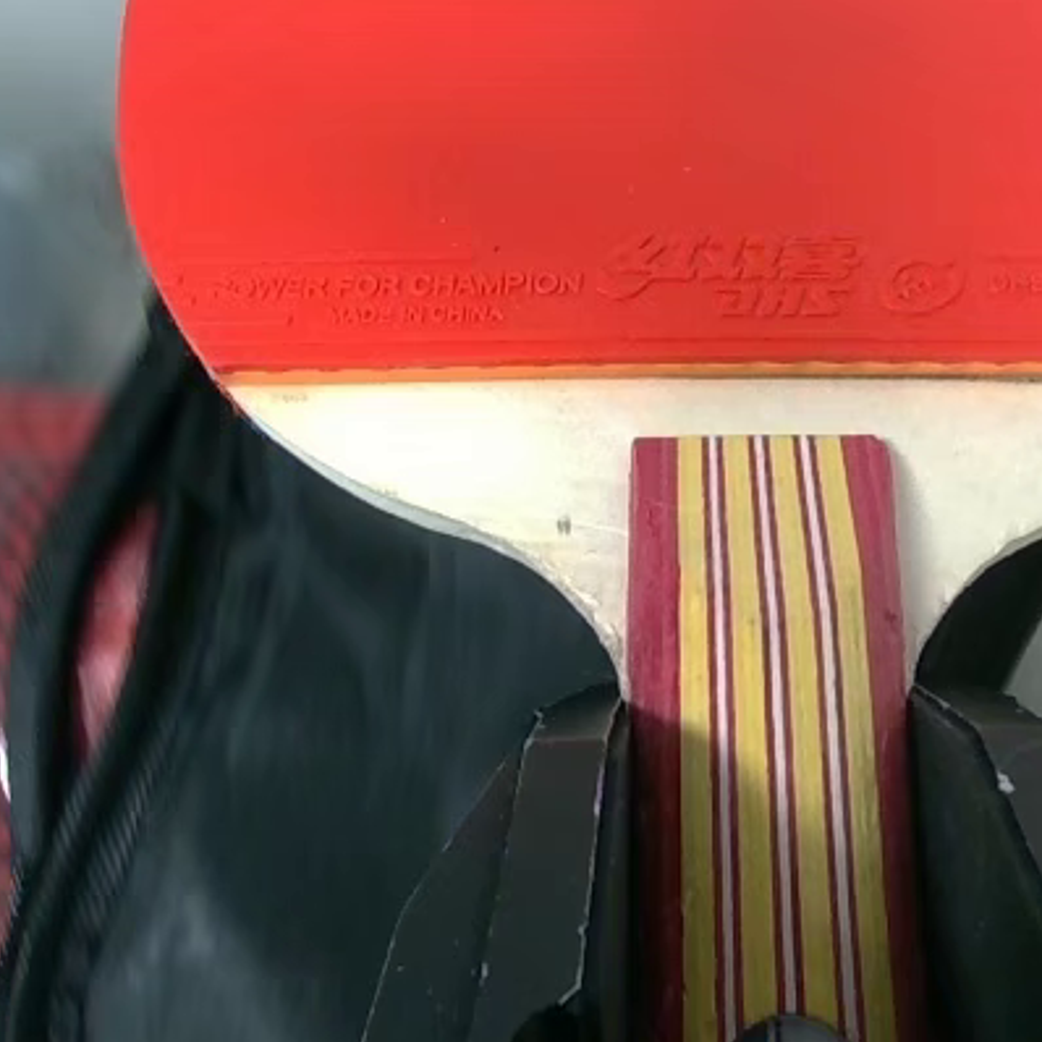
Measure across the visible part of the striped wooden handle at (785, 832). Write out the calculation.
Physical span: about 2.2 cm
Endpoints: (643, 836), (910, 829)
Span in pixels = sqrt((910 - 643)^2 + (836 - 829)^2) = 267 px
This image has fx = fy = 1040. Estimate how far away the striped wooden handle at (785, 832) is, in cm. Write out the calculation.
Depth = focal length * physical span / span in pixels = 1040 * 2.2 / 267 = 8.6 cm
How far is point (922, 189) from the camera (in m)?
0.109
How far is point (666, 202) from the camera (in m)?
0.109
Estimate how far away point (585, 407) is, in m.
0.104
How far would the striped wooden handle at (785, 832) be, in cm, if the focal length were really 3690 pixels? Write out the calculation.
Depth = focal length * physical span / span in pixels = 3690 * 2.2 / 267 = 30.4 cm
